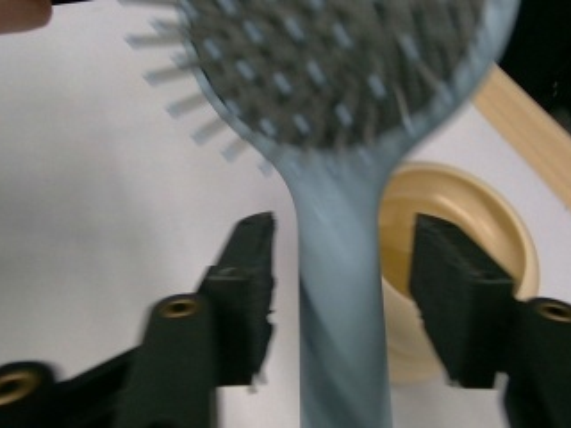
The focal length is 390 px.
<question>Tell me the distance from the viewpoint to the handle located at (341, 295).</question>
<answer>Around 0.087m.</answer>
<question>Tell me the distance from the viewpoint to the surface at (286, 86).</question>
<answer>Around 0.091m.</answer>
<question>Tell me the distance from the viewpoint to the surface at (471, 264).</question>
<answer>Around 0.074m.</answer>
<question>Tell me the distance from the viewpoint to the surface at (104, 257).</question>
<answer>Around 0.270m.</answer>
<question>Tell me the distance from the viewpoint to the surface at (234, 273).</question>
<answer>Around 0.074m.</answer>
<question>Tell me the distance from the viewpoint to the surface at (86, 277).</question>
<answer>Around 0.262m.</answer>
